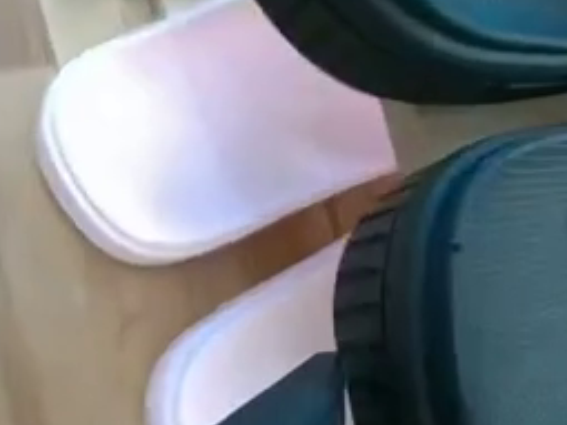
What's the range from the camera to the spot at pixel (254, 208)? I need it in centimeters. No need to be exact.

It's about 27 cm away.

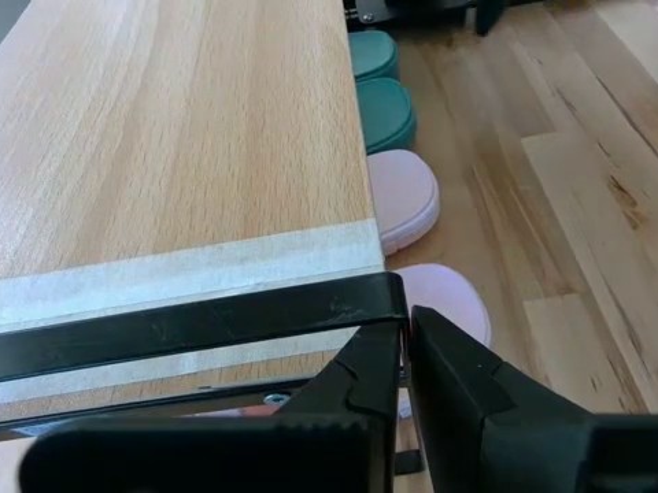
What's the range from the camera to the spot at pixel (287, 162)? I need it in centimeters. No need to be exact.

It's about 17 cm away.

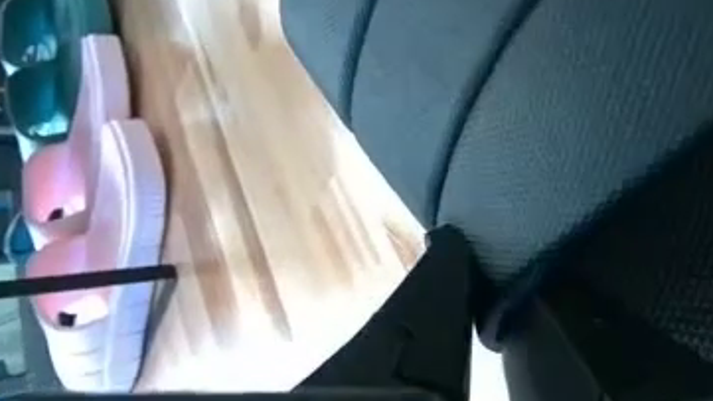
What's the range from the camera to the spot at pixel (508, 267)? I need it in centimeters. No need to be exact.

It's about 9 cm away.

